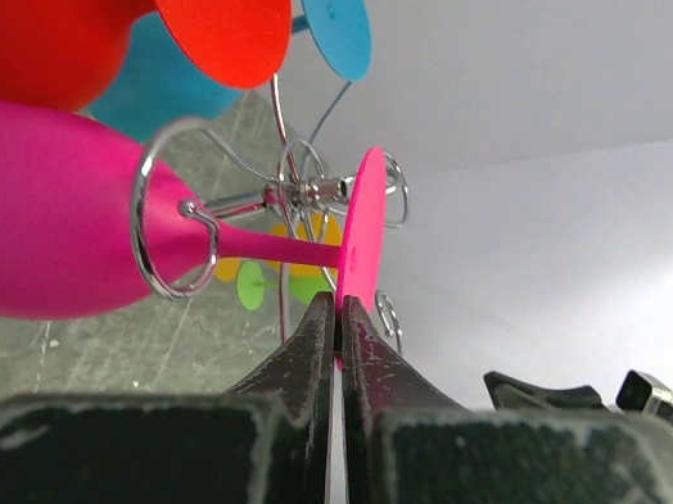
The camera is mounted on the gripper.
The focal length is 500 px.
> From this vantage point, how far off is the spot at column 37, row 219? Report lengths in cm. Round it. Don't use digits.
sixteen centimetres
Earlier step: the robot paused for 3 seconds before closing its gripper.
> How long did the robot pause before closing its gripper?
3 seconds
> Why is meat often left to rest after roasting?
Resting helps the meat keep its juices when it is sliced.
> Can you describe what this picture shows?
A dark gripper is closed around the base of a stemmed glass on a metal wire rack, with other colourful glasses around it and a grey surface and pale wall behind.
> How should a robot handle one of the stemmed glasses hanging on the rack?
Grip it gently by the stem or base and ease it out of the wire loop without bumping its neighbours.
> i need the depth for point column 515, row 37
Report lengths in cm. Round it. Don't use digits.
sixty-seven centimetres
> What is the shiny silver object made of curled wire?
It is a metal rack that holds stemmed glasses.
